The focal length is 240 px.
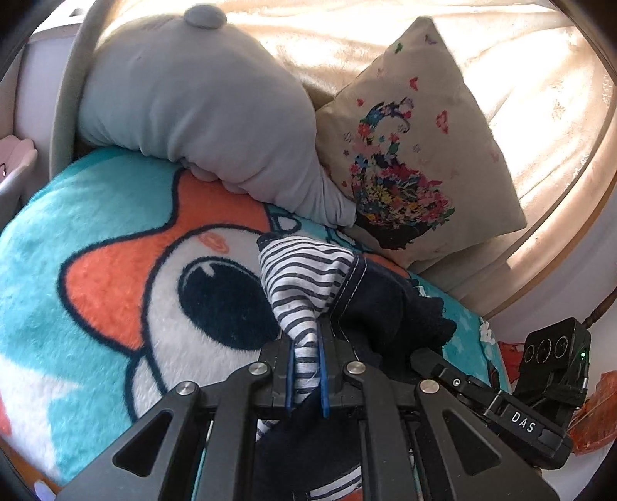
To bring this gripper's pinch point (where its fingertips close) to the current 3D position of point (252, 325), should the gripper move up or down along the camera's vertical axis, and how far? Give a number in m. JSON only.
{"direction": "down", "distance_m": 0.025}

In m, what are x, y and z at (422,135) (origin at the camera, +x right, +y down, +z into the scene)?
(0.133, -0.142, 0.222)

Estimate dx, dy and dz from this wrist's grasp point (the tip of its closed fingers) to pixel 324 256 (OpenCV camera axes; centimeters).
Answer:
(0.9, -3.6, -1.3)

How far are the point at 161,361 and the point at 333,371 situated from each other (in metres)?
0.133

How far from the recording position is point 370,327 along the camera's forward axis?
12.1 cm

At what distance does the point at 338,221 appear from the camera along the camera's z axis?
356mm

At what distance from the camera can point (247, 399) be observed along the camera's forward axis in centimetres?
6.1

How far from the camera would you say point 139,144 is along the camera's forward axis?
20.6 cm

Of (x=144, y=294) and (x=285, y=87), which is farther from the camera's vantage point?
(x=285, y=87)

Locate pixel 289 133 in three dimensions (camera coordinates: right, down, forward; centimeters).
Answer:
(-1.8, -13.7, 23.4)

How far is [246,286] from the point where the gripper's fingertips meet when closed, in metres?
0.113

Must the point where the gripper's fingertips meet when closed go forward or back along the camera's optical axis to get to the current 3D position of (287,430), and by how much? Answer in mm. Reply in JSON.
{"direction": "back", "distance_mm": 59}

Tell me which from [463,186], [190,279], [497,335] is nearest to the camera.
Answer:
[190,279]

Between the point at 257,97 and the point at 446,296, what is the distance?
1.877ft

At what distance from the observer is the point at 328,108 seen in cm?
27.0

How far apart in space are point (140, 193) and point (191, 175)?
0.284 ft

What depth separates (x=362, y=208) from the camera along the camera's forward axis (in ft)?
1.083

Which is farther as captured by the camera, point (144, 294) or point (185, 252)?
point (185, 252)

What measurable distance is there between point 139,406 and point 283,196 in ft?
0.907

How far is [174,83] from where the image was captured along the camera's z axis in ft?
0.510

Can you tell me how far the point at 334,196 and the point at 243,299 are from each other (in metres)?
0.195

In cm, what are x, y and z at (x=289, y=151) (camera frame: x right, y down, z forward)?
(-1.9, -12.2, 24.8)

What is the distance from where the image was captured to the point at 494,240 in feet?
1.343

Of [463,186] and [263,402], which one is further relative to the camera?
[463,186]

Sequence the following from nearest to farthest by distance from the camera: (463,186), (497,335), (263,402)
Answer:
(263,402) < (463,186) < (497,335)

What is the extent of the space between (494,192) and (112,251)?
0.455 meters

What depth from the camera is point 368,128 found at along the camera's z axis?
24.4 cm
